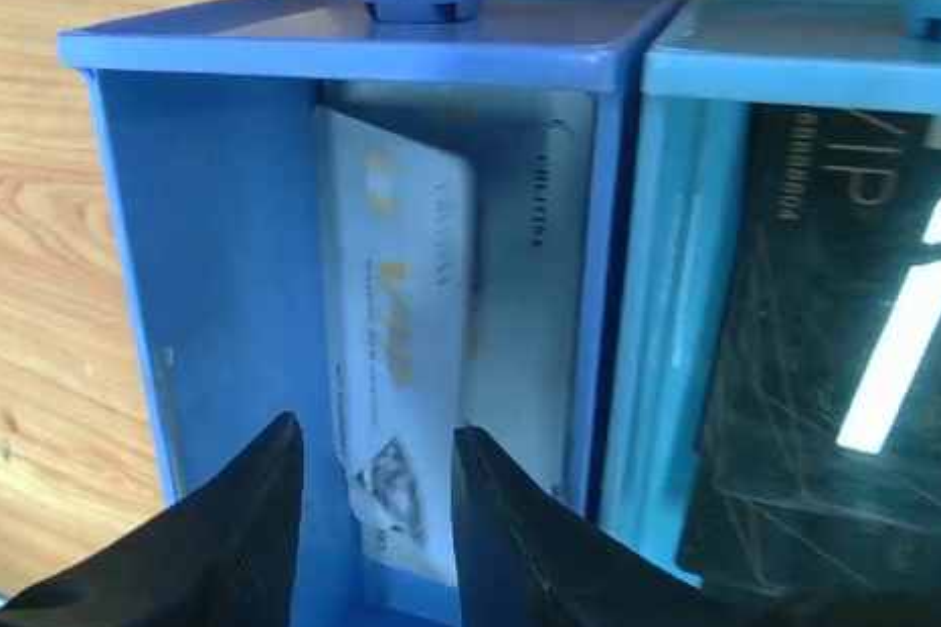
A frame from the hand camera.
Which edge of the photo, right or left, is the black card at (842,348) nearer to? right
Would a person facing the camera see the white card at (397,308) to the left of the black card at (842,348)? no
